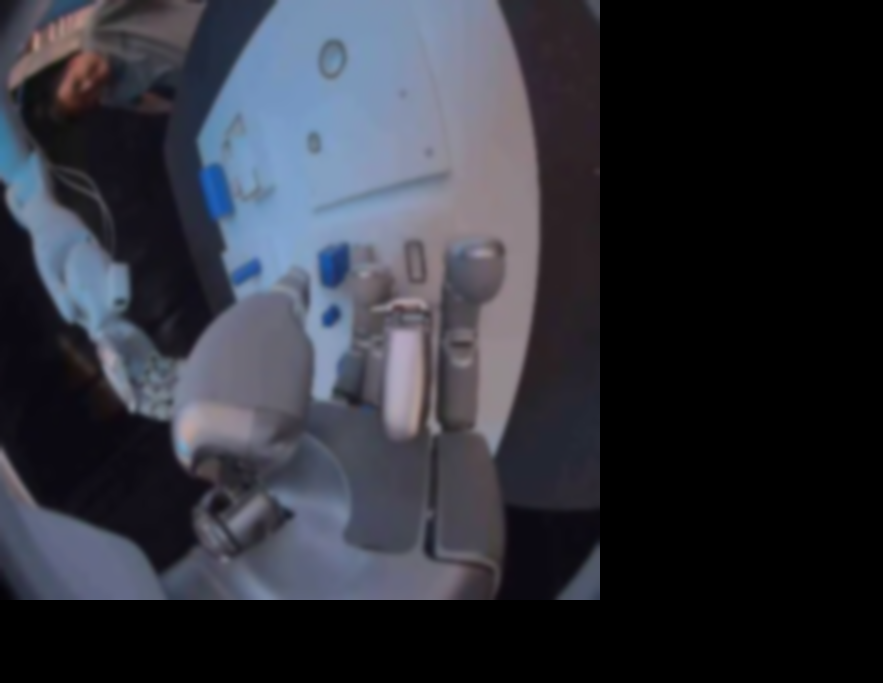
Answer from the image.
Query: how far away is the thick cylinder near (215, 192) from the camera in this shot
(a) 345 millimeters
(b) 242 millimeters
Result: b
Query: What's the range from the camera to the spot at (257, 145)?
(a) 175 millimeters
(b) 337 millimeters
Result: a
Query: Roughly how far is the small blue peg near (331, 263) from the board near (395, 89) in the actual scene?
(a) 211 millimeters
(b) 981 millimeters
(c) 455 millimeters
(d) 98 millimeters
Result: d
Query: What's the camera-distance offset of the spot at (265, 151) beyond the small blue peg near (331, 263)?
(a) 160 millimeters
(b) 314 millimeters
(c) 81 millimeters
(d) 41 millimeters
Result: d
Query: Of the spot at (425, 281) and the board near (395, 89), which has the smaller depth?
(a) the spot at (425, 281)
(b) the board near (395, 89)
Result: b
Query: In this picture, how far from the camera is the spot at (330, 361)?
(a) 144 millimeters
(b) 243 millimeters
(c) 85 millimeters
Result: b
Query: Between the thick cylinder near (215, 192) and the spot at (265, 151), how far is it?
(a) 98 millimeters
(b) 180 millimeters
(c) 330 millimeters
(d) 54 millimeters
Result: a
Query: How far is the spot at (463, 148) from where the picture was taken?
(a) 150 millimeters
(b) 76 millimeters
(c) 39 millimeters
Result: b
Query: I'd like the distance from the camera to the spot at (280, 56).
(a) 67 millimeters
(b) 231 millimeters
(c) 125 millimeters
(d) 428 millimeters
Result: c
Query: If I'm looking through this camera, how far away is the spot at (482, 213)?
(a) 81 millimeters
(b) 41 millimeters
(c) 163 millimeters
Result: a
